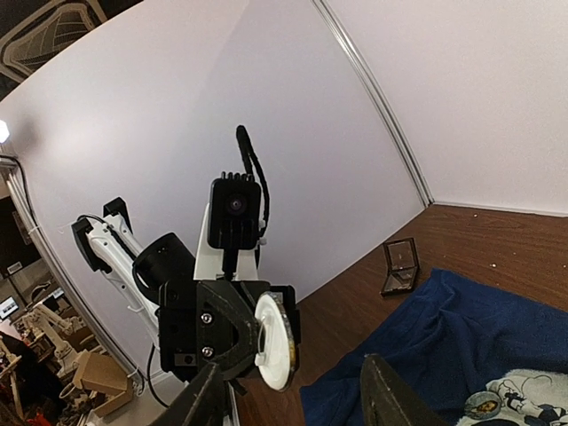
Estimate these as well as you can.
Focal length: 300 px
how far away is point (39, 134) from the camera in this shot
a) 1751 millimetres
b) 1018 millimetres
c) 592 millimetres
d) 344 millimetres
c)

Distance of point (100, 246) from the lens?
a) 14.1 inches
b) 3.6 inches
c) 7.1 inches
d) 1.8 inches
a)

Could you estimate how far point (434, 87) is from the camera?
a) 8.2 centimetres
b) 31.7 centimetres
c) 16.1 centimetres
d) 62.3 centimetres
d)

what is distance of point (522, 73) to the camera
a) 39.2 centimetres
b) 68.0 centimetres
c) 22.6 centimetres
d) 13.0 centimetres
a)

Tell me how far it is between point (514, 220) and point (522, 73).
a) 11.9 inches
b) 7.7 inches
a)

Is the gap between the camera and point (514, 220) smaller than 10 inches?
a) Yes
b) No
b)

